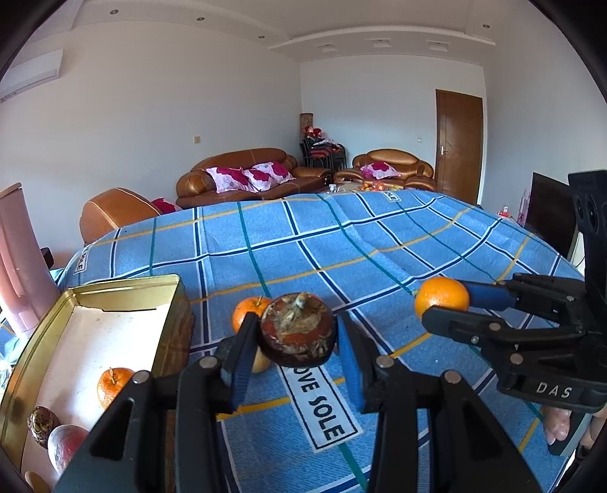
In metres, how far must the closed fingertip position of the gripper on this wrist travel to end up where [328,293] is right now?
0.140

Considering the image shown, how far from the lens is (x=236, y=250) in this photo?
0.334m

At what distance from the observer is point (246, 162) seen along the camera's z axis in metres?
2.770

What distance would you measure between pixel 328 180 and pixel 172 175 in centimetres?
222.5

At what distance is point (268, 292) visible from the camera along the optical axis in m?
0.271

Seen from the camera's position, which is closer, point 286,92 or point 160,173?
point 160,173

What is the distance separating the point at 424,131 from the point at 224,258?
13.791ft

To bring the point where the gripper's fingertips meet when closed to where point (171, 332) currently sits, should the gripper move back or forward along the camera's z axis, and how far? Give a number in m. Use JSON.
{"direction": "forward", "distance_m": 0.030}

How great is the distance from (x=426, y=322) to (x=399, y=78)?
14.816 ft

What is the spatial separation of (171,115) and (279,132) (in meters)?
2.009

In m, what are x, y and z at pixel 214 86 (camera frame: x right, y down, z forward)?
(-1.074, -2.262, 2.264)

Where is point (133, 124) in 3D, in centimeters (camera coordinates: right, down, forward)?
(-168.1, -138.8, 163.6)

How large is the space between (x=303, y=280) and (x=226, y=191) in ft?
7.086

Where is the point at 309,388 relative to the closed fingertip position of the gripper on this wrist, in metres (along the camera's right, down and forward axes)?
(0.010, 0.065, 0.029)

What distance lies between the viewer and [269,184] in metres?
2.561

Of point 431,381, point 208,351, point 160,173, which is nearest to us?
point 431,381

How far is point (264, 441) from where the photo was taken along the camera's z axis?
0.394ft

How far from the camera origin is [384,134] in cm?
342.5

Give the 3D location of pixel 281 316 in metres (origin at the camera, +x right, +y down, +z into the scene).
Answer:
(-0.007, 0.027, 0.105)

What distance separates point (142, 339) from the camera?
19.4 cm

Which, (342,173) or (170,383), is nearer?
(170,383)

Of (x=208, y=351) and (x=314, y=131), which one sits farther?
(x=314, y=131)

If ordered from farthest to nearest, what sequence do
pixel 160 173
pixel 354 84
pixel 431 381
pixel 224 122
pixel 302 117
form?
pixel 302 117, pixel 354 84, pixel 224 122, pixel 160 173, pixel 431 381

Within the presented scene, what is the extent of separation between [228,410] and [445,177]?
440.4 centimetres

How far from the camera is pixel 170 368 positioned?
0.142 metres

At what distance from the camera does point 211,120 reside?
243.7 cm

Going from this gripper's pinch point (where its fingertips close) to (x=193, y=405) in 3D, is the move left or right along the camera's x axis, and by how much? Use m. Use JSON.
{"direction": "left", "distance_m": 0.031}
